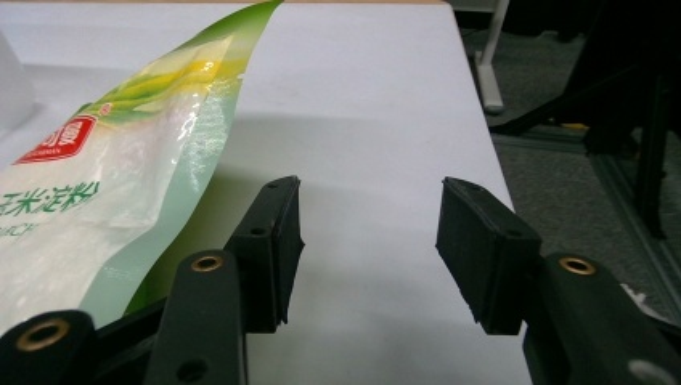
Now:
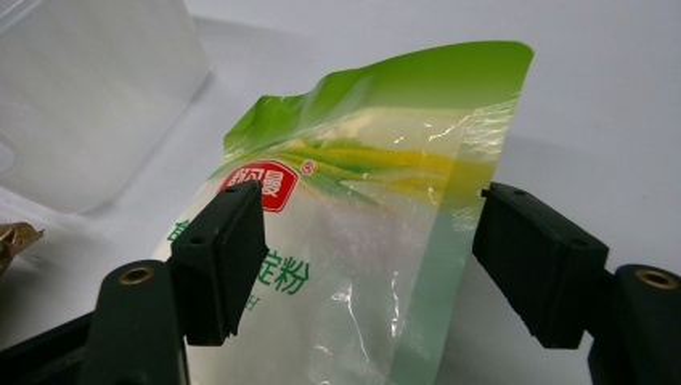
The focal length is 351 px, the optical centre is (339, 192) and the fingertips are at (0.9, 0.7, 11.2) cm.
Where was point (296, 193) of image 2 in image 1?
[93, 133]
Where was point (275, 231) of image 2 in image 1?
[70, 171]
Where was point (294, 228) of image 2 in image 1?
[89, 160]
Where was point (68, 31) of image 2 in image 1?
out of view
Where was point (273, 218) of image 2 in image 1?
[70, 161]
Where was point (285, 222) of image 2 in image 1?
[81, 159]
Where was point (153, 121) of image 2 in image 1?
out of view
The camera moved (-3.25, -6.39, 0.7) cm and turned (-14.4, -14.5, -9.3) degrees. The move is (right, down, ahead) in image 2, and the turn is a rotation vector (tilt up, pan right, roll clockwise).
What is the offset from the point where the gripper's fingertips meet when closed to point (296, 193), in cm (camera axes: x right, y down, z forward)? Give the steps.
Same point in image 1: (93, 133)
Lens distortion: small
Without the rotation = (93, 133) rotated by (14.4, 14.5, 9.3) degrees = (212, 19)
Shift in y = 19 - 193 = -174 px
Pixels from centre = 19 - 192 = -173 px
Depth = (focal length * move down - pixels from centre * move ahead) / shift = (351 * (-6.39) - (-173) * 0.7) / (-174) = (-2242.89 - (-121.1)) / (-174) = -2121.79 / (-174) = 12.2 cm
Right of the camera = (x - centre x) * depth / focal length = (296 - 339) * 12.2 / 351 = -1.5 cm
Down from the camera = (y - centre y) * depth / focal length = (193 - 192) * 12.2 / 351 = 0.0 cm
Offset = (right, down, depth) - fingertips = (-1.5, 0.0, 12.2) - (0.9, 0.7, 11.2) = (-2.4, -0.7, 1.0) cm
Would closing now pinch that exact spot? maybe
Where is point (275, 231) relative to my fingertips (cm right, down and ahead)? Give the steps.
Same point in image 1: (70, 171)
Lens distortion: small
Without the rotation = (70, 171) rotated by (14.4, 14.5, 9.3) degrees = (192, 55)
Shift in y = 55 - 231 = -176 px
Pixels from centre = 55 - 192 = -137 px
Depth = (focal length * move down - pixels from centre * move ahead) / shift = (351 * (-6.39) - (-137) * 0.7) / (-176) = (-2242.89 - (-95.9)) / (-176) = -2146.99 / (-176) = 12.2 cm
Right of the camera = (x - centre x) * depth / focal length = (275 - 339) * 12.2 / 351 = -2.2 cm
Down from the camera = (y - centre y) * depth / focal length = (231 - 192) * 12.2 / 351 = 1.4 cm
Offset = (right, down, depth) - fingertips = (-2.2, 1.4, 12.2) - (0.9, 0.7, 11.2) = (-3.1, 0.7, 1.0) cm
Would closing now pinch that exact spot? maybe
